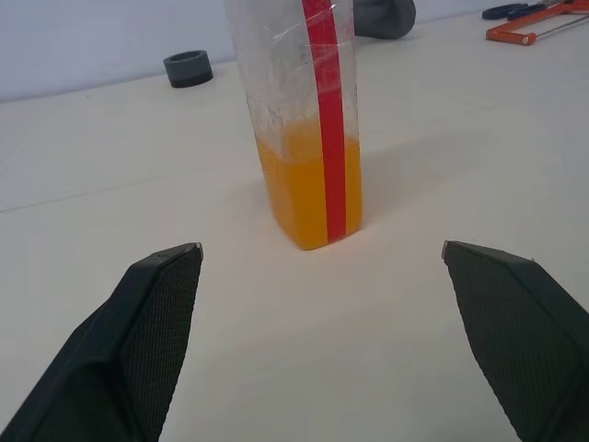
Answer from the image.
**Which of the two, the spot at (314, 156) or the spot at (479, 351), is further from the camera?**
My answer is the spot at (314, 156).

**The spot at (386, 228) and the spot at (385, 17): how much farther off is the second one? (Unit: millimetres) No need to be exact.**
The spot at (385, 17) is 301 millimetres farther back.

**I want to know how far the orange drink near (308, 198) is from the camera. (Unit: millimetres) No need to be exact.**
193 millimetres or so.

**Guess how far the spot at (300, 224) is from the lens. (Unit: millimetres) No need to be exact.**
That's 200 millimetres.

**In this image, is the spot at (336, 213) over 100 millimetres away from the camera? Return a boolean.**
true

**Range to the spot at (261, 131)? (Unit: millimetres) No need to be exact.**
Depth: 192 millimetres.

